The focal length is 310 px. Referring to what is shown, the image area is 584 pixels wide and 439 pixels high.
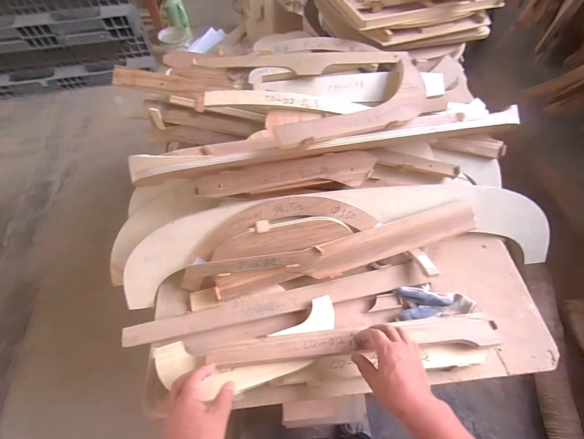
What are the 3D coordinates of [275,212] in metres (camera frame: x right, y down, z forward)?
(-0.035, -0.015, 0.638)

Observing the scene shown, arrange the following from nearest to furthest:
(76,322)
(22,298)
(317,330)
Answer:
(317,330) < (22,298) < (76,322)

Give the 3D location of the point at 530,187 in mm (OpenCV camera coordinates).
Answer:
(1418, -189, 1826)

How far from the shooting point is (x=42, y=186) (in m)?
1.79

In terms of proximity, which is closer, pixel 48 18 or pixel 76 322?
pixel 76 322

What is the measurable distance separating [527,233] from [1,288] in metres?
2.11

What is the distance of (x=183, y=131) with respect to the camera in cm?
70.8

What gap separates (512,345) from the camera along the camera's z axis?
2.022 feet

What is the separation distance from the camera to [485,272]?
0.69 metres

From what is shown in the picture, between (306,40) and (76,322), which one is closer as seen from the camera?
(306,40)

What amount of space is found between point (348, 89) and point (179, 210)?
509mm

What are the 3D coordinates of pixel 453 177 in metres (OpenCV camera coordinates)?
(0.374, -0.098, 0.711)

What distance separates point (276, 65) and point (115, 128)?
1675mm

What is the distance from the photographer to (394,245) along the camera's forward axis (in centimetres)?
66.2

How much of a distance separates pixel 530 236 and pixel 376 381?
0.58 meters

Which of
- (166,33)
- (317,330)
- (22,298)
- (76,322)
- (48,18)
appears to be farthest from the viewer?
(166,33)

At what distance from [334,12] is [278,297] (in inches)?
31.55

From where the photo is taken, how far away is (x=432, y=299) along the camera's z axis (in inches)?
24.90

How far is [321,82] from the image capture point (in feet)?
2.50

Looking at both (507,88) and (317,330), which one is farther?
(507,88)

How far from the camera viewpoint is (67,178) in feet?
6.12

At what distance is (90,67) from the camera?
85.95 inches

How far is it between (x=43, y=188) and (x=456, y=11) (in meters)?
2.16
